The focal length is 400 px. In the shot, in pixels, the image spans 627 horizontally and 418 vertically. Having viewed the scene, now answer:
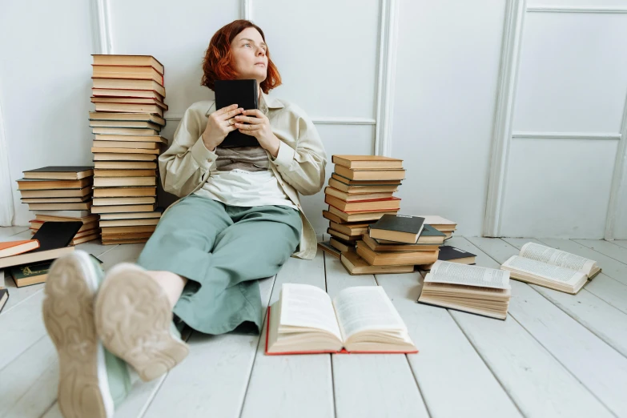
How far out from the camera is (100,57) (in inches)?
72.3

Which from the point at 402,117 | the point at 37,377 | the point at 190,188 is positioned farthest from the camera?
the point at 402,117

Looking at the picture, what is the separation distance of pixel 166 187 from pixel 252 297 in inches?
33.6

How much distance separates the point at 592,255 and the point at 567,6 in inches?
49.0

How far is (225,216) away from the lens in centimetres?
155

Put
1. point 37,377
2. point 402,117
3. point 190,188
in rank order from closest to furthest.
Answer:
point 37,377, point 190,188, point 402,117

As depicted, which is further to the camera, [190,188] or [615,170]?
[615,170]

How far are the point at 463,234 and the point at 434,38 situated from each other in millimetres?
1052

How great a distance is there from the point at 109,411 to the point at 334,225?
129cm

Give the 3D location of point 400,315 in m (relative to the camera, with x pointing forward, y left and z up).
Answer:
(1.21, -0.26, -0.32)

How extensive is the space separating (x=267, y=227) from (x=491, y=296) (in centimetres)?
76

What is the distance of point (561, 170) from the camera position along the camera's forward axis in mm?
2150

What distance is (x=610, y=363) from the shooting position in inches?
38.4

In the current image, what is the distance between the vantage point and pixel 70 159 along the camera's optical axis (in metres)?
2.14

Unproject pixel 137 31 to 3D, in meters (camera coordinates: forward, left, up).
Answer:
(2.01, 0.89, 0.89)

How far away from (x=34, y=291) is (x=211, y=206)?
25.5 inches

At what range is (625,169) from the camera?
213cm

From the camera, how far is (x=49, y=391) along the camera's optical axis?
0.83 metres

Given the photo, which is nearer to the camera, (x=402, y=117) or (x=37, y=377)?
(x=37, y=377)

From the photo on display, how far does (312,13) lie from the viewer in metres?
2.01

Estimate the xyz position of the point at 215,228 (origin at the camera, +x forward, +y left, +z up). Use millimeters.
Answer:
(1422, 350, -70)

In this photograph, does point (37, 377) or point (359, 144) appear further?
point (359, 144)

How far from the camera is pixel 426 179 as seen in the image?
217cm
